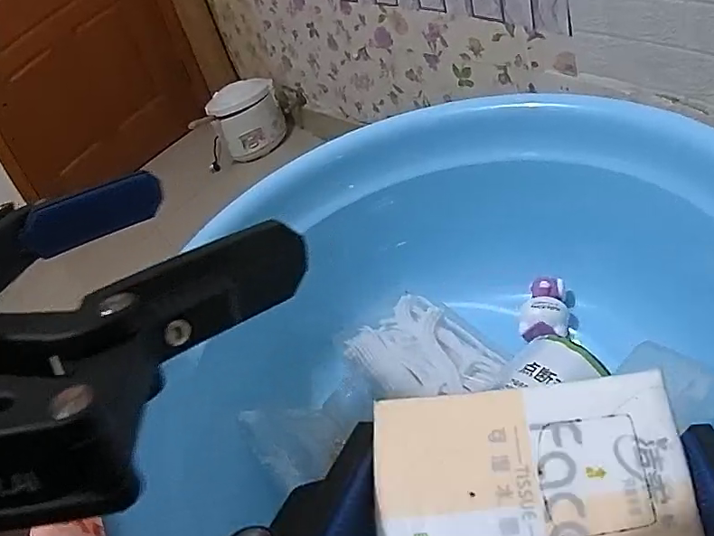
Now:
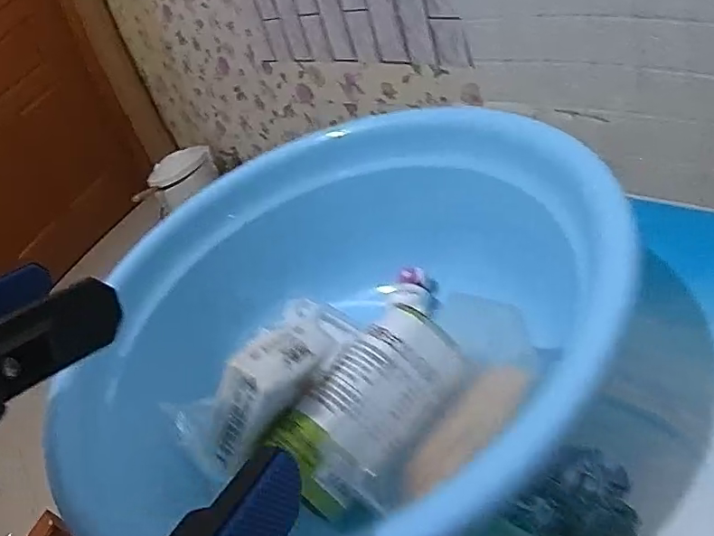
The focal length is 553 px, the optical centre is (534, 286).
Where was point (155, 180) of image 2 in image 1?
[212, 109]
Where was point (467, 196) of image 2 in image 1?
[638, 210]
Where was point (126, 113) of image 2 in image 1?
[188, 38]
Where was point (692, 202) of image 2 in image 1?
out of view
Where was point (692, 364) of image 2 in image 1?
out of view
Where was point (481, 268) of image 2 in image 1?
[640, 293]
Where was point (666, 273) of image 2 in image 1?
out of view
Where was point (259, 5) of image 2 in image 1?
out of view
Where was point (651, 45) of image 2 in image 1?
out of view
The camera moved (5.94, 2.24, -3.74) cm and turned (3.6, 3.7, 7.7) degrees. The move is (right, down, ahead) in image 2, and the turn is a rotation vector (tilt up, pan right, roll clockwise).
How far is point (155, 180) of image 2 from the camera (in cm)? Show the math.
Match in image 1: (212, 109)
Lens distortion: too large to triangulate
Depth by eye ~ 145.4 cm
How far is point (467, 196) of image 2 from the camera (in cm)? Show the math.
Match in image 1: (638, 210)
Lens distortion: small
Without the rotation = (638, 210) rotated by (-3.6, -3.7, -7.7) degrees = (592, 235)
Shift in x = 592 - 467 = 125 px
Pixels from centre = 592 - 534 = 58 px
Depth = (focal length * move right - pixels from centre * move ahead) / shift = (553 * 5.94 - 58 * (-3.74)) / 125 = (3284.82 - (-216.92)) / 125 = 3501.74 / 125 = 28.0 cm
